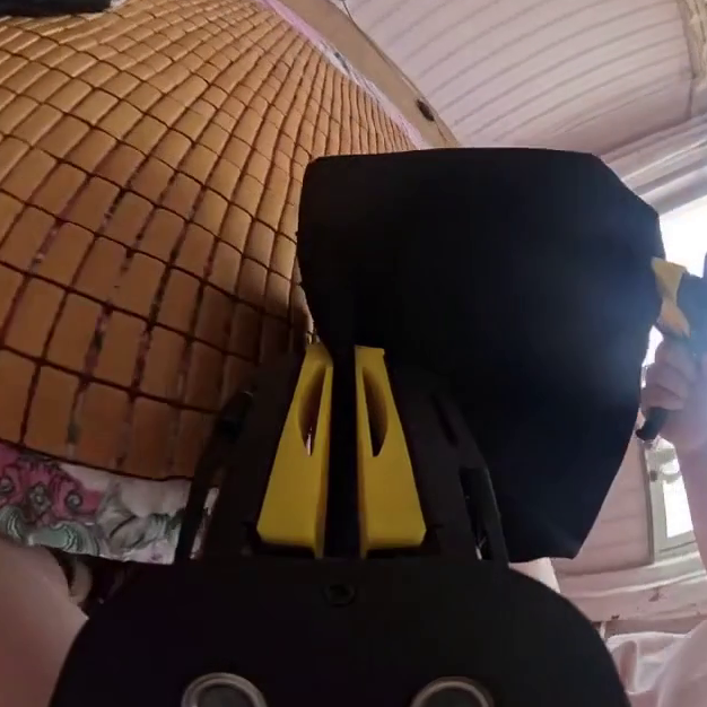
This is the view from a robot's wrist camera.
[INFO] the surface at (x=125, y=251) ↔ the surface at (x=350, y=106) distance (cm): 64.5
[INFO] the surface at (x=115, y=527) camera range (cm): 13.9
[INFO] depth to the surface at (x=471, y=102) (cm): 162.2
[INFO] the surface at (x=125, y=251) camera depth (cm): 17.3
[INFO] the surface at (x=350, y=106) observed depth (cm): 57.7
